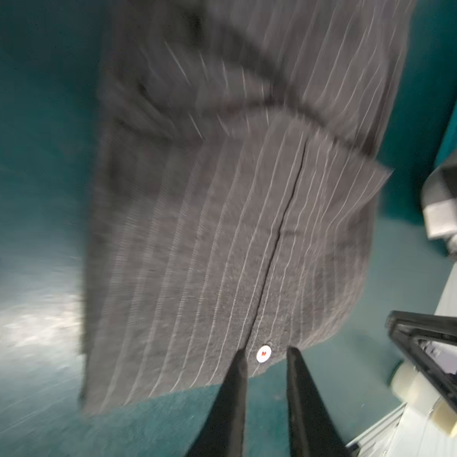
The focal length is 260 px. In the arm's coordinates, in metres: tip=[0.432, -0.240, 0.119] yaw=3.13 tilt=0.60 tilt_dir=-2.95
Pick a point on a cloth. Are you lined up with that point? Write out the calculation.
Cloth: at (248, 92)
Going straight down, the gripper lands at: (191, 272)
Gap right in the image ≈ 0.043 m
Gap up in the image ≈ 0.095 m
Image right, in the arm's axes = (cos(yaw), sin(yaw)) = (cos(3.13), sin(3.13)) = (-1.000, 0.012)
Image up, in the arm's axes = (-sin(yaw), cos(yaw)) = (-0.012, -1.000)
Move = gap right · image right + gap up · image up = 0.043 · (-1.000, 0.012) + 0.095 · (-0.012, -1.000) = (-0.044, -0.094) m
Target = tip + move = (0.432, -0.240) + (-0.044, -0.094) = (0.388, -0.334) m
Distance to move = √((-0.044)² + (-0.094)²) = 0.104 m
Lined up (within 0.02 m)? 0.104 ≥ 0.02, so no
